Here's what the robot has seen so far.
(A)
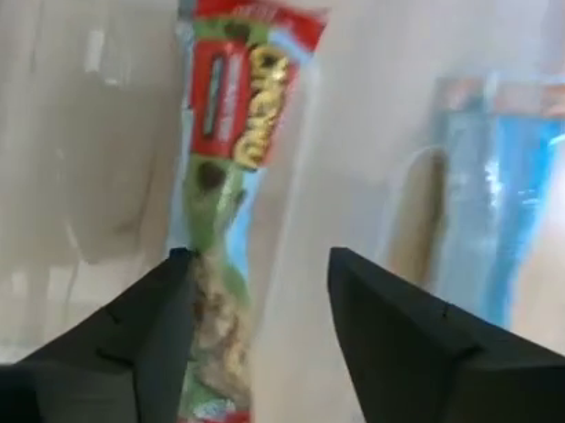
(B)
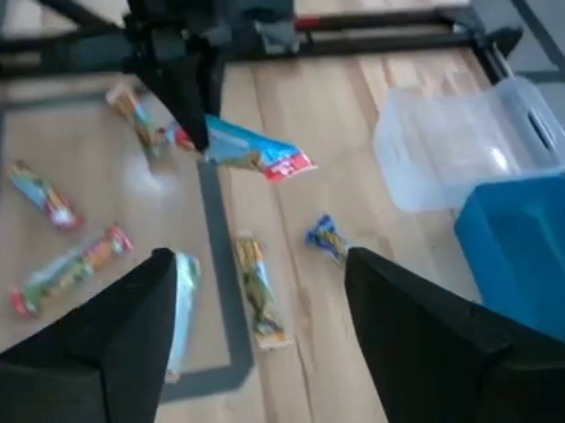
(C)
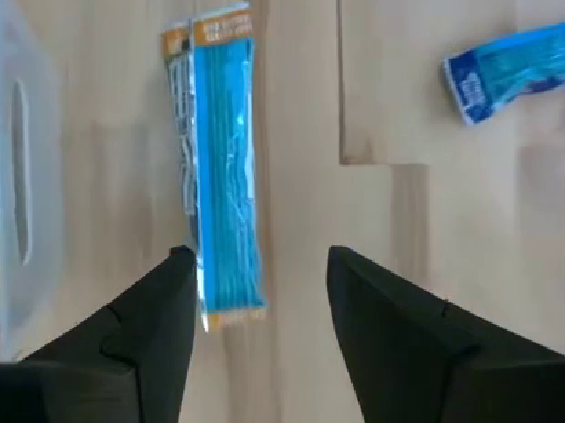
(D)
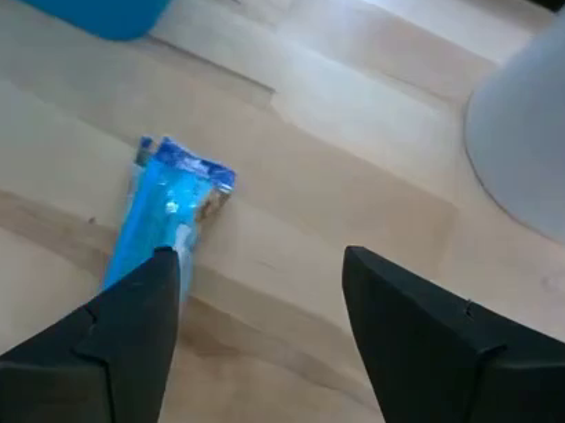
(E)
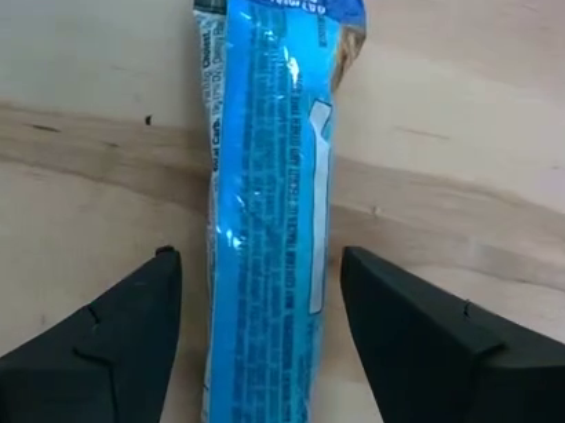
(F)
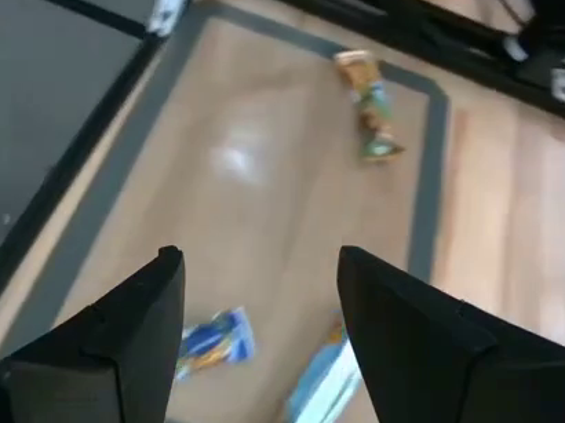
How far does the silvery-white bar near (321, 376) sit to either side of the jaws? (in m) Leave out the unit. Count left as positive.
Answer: -0.05
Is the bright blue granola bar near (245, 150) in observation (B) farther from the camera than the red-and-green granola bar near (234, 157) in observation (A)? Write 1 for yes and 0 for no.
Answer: 1
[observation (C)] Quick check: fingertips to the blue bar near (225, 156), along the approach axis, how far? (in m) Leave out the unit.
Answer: 0.08
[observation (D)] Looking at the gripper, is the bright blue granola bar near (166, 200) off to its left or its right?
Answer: left
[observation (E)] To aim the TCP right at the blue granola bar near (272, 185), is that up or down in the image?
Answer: up
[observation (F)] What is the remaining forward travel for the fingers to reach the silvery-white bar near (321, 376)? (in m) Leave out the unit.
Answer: 0.15
